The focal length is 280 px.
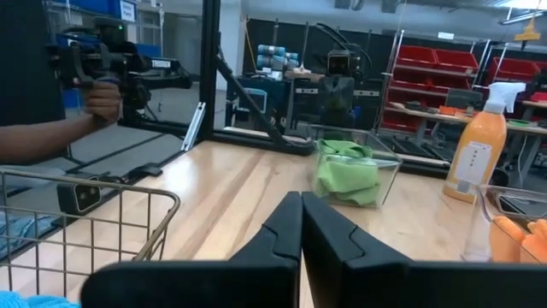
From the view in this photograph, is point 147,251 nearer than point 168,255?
Yes

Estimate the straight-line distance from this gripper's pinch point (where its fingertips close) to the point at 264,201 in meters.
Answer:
0.39

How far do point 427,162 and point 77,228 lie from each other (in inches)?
31.07

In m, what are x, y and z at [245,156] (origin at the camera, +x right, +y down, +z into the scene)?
(-0.074, 0.000, 0.694)

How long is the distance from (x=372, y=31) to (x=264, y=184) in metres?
4.17

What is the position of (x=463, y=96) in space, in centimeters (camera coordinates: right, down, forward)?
(211.5, -67.1, 307.6)

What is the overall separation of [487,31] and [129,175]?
15.630ft

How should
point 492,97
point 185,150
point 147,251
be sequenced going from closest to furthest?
point 147,251 → point 492,97 → point 185,150

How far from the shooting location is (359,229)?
0.07 meters

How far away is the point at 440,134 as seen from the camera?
3278mm

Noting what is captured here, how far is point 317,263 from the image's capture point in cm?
7.9

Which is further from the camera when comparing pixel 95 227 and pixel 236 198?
pixel 236 198

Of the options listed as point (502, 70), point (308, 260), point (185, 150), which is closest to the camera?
point (308, 260)

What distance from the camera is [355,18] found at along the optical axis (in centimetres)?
401.5

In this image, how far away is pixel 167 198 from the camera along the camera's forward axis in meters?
0.46

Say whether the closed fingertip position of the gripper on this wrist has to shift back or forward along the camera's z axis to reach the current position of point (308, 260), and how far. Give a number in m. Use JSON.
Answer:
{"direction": "back", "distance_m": 0.022}

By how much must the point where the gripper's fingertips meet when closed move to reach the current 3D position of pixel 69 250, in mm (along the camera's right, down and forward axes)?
(-254, 93, 215)

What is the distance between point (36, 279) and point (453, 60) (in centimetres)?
444.0

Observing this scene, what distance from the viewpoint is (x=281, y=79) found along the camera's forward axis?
2777mm

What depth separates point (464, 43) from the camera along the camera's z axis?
3.74 metres

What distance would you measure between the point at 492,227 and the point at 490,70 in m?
4.32

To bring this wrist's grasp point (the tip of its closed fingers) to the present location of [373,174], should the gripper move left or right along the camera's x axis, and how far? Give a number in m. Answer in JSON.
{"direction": "right", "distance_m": 0.164}

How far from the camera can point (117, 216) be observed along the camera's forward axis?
0.39 metres

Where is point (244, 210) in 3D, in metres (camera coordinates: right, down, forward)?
(-0.050, 0.090, 0.455)

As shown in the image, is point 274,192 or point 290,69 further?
point 290,69

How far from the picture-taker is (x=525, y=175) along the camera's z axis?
2997mm

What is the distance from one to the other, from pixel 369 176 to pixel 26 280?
0.48 m
